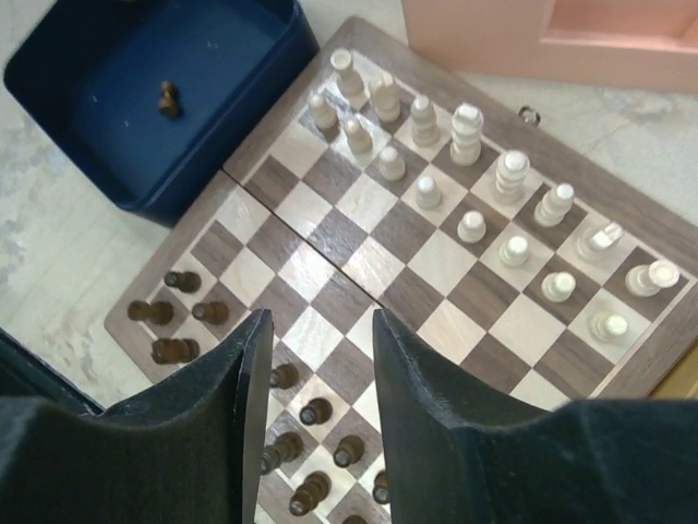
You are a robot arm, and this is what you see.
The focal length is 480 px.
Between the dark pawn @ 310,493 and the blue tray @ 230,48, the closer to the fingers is the dark pawn.
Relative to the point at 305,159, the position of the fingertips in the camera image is lower.
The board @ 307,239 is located 6 inches from the end effector's fingertips.
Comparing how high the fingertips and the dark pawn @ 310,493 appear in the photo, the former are higher.
